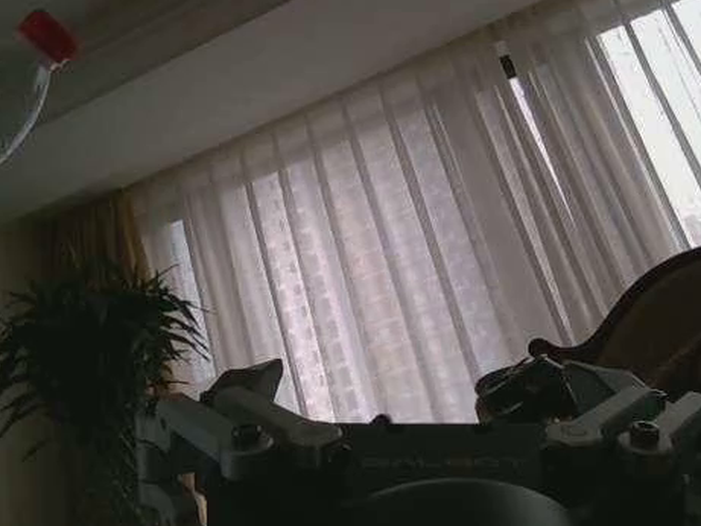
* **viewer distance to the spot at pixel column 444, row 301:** 8.2 feet
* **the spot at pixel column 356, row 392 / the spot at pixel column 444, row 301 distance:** 1.8 feet
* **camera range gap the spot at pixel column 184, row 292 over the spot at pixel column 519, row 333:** 2.1 feet
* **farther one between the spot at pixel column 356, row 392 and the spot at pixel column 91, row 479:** the spot at pixel column 356, row 392
